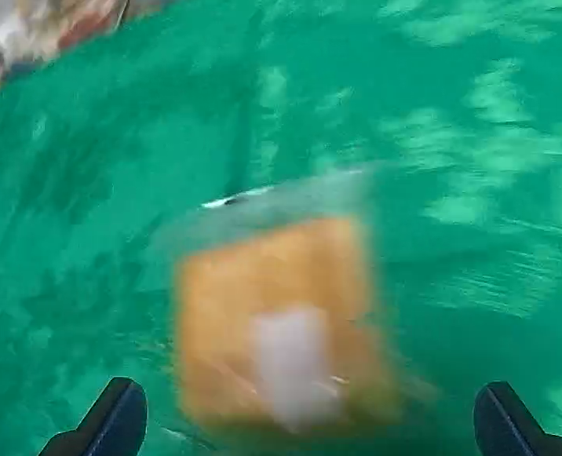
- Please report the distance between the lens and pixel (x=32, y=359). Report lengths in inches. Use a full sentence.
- Along the camera's viewing axis, pixel (x=32, y=359) is 10.1 inches out.
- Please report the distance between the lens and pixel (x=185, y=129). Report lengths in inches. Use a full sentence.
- Along the camera's viewing axis, pixel (x=185, y=129) is 12.7 inches out.
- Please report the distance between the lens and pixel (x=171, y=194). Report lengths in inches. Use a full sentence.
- Along the camera's viewing axis, pixel (x=171, y=194) is 11.4 inches out.
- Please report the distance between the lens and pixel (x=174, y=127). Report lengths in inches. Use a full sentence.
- Along the camera's viewing axis, pixel (x=174, y=127) is 13.0 inches out.
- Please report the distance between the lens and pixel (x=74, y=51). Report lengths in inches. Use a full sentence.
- Along the camera's viewing axis, pixel (x=74, y=51) is 20.4 inches out.
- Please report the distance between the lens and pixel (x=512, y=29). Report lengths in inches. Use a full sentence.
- Along the camera's viewing axis, pixel (x=512, y=29) is 10.5 inches out.
